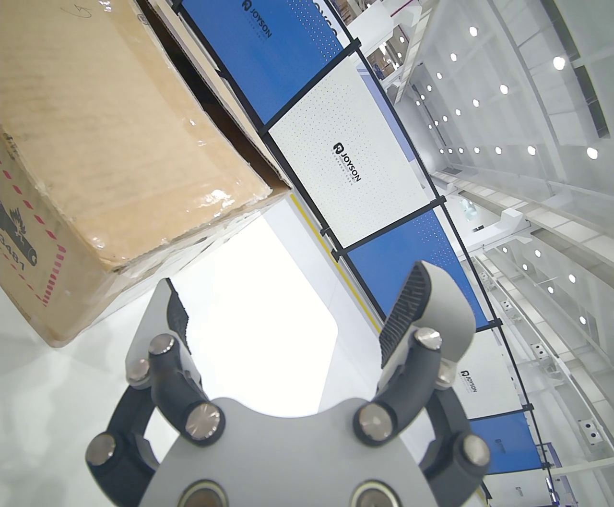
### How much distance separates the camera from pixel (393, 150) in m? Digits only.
2.06

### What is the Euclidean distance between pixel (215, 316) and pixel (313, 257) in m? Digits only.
1.78

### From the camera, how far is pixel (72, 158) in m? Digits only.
0.11

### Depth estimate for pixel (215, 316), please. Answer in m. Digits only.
0.31

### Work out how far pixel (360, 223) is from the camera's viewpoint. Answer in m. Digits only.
2.44

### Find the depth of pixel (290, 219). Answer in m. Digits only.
2.06

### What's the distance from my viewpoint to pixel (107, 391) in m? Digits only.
0.20

